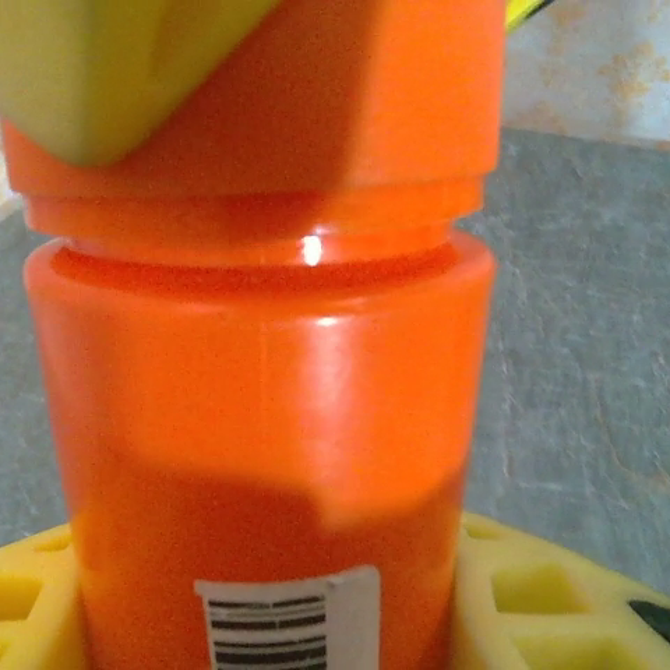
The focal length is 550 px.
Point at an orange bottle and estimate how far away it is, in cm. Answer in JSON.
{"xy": [260, 293], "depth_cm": 4.6}
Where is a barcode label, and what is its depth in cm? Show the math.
Location: (309, 624)
Edges: (205, 618), (378, 618)
Apparent size = 378 − 205 = 173 px
Real size ≈ 1.8 cm
Depth = focal length × real size ÷ apparent size = 550 × 1.8 ÷ 173 = 5.7 cm
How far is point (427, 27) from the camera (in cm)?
4.3
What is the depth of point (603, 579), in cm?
6.4
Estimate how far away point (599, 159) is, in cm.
47.4
